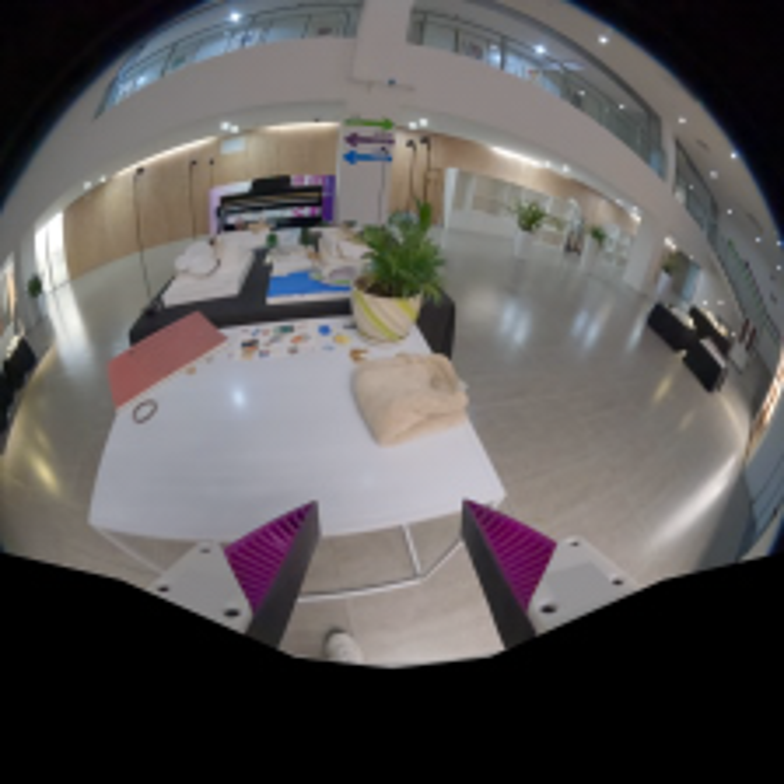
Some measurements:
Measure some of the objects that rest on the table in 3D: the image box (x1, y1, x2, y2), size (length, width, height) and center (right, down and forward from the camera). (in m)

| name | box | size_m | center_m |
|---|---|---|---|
| beige folded cloth | [354, 354, 469, 444] | [0.202, 0.194, 0.066] | [0.032, -0.001, 0.619] |

